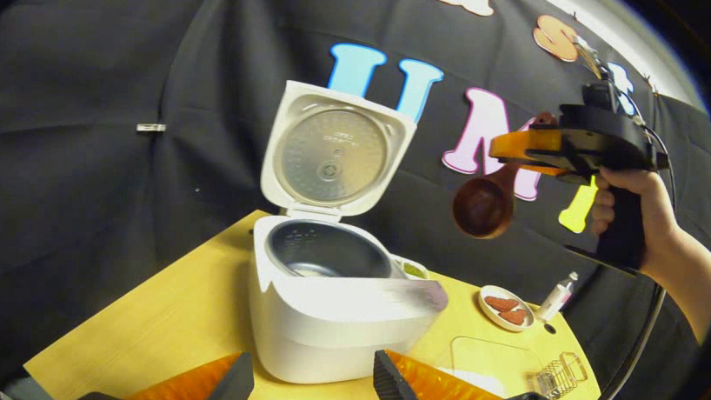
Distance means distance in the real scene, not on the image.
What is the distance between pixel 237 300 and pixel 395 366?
40.9 centimetres

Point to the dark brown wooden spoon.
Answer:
(482, 206)

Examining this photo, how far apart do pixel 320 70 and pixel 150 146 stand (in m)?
0.610

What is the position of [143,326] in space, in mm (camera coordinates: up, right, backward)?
(-212, -316, -288)

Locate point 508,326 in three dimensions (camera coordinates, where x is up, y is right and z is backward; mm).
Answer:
(-353, 424, -583)

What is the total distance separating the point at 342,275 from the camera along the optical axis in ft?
1.670

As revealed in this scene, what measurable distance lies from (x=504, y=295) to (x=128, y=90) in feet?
4.376

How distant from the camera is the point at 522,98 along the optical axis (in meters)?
0.714

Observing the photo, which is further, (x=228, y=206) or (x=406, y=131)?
(x=228, y=206)

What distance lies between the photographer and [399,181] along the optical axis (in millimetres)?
829

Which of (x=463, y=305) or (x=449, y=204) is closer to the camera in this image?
(x=463, y=305)

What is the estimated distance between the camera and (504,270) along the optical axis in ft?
2.846

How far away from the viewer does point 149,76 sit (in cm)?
60.0

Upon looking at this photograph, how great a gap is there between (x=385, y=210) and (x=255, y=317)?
0.598 meters

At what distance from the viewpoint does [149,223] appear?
2.609 feet

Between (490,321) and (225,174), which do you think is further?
(225,174)

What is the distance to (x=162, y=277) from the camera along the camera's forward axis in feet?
1.345

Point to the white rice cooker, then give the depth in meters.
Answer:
(326,303), 0.252 meters

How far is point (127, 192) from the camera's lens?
2.195 feet
